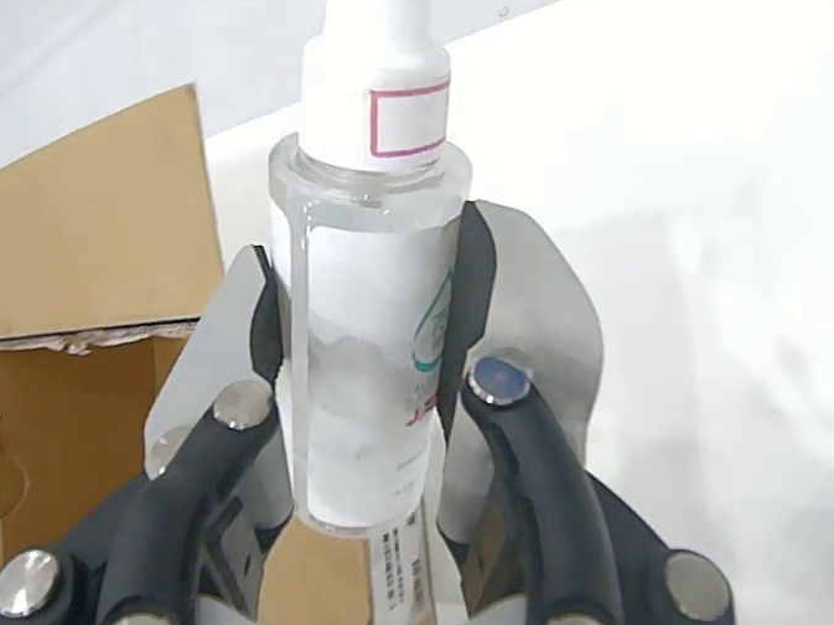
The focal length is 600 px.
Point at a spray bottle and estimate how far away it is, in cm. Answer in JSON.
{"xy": [369, 185], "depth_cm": 9.7}
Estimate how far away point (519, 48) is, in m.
0.39
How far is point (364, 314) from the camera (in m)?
0.10
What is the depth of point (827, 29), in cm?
28.7
